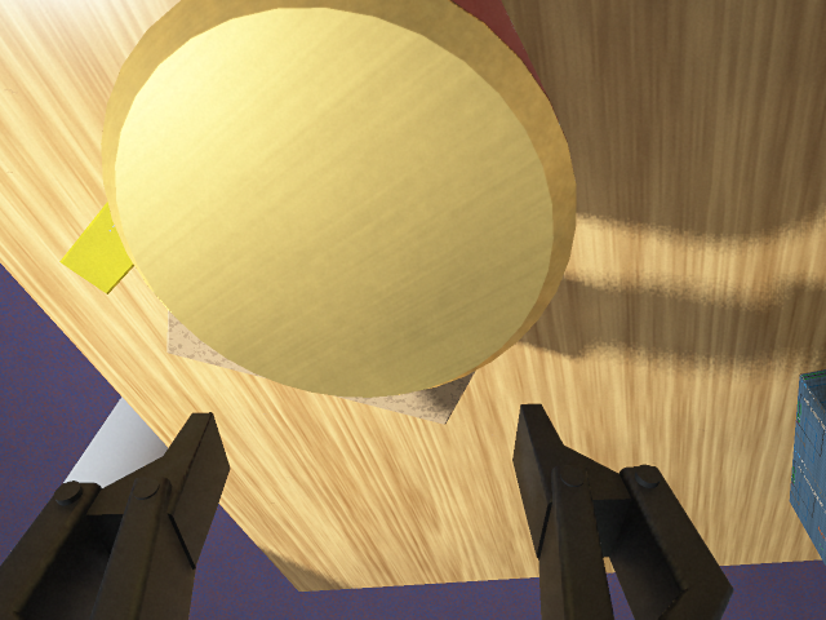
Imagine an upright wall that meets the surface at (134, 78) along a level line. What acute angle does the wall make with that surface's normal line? 45 deg.
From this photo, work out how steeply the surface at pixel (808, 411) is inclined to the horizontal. 90 deg.
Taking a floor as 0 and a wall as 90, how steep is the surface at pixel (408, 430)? 0 deg.
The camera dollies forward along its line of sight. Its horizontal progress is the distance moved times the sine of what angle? 38 deg.
